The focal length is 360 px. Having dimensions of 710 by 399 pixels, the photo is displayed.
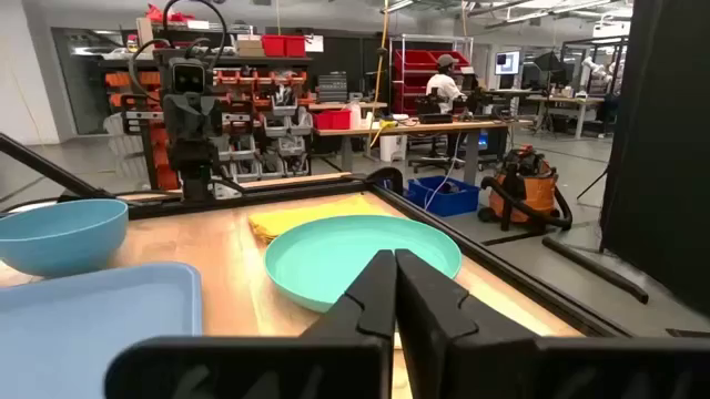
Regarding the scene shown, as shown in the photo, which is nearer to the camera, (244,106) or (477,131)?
(244,106)

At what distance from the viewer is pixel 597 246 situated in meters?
2.426

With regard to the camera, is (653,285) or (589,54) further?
(589,54)

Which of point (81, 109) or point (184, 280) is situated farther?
point (81, 109)

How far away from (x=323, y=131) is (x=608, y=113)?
515.7cm

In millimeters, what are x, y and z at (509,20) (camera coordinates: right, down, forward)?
(2236, -2649, 5170)

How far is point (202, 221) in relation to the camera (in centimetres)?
64.9

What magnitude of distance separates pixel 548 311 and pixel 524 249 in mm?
2220

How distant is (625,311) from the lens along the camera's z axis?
1755mm

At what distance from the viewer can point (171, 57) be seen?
55.5cm

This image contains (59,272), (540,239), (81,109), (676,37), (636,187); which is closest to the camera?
(59,272)

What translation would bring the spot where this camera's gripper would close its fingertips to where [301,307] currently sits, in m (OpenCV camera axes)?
(-0.072, 0.099, 0.291)

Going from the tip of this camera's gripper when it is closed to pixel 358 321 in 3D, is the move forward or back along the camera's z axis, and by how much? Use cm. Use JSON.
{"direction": "back", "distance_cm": 4.7}

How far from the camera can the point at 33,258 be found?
40.9cm

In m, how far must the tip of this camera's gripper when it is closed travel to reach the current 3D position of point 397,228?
0.449

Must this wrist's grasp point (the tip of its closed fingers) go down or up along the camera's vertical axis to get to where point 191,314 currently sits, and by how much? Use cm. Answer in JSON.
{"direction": "down", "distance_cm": 10.2}

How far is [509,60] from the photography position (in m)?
4.864

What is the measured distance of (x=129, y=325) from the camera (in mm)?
367

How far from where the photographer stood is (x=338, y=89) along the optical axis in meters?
4.808

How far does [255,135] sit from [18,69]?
4.117 meters

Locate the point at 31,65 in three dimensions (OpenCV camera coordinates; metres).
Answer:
(-3.945, -1.657, 4.305)

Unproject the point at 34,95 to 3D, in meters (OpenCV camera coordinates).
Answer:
(-3.980, -1.318, 4.384)

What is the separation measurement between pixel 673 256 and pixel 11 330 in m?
2.484

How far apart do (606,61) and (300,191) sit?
6.368 m

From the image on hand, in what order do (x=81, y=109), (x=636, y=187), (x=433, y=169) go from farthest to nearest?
1. (x=81, y=109)
2. (x=433, y=169)
3. (x=636, y=187)

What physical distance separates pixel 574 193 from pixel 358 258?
3553 mm

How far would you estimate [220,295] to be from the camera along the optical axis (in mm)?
423
